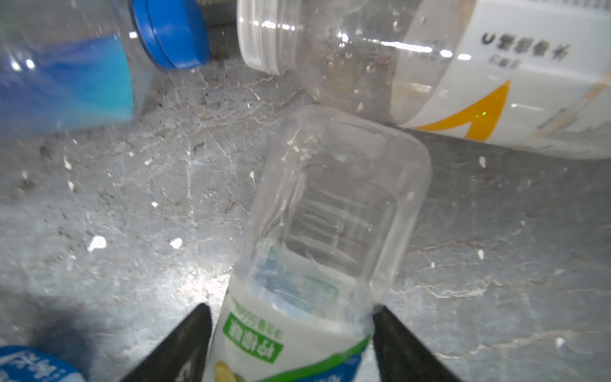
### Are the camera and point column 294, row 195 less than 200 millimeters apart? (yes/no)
Yes.

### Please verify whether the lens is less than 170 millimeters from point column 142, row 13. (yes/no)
Yes.

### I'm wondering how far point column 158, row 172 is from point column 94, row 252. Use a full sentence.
A straight line from point column 94, row 252 to point column 158, row 172 would be 66 millimeters long.

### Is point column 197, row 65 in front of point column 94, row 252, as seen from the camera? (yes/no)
Yes.

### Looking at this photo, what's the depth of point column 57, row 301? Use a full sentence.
As far as I can tell, point column 57, row 301 is 141 millimeters from the camera.

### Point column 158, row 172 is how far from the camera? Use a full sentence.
In camera coordinates, point column 158, row 172 has a depth of 136 millimeters.

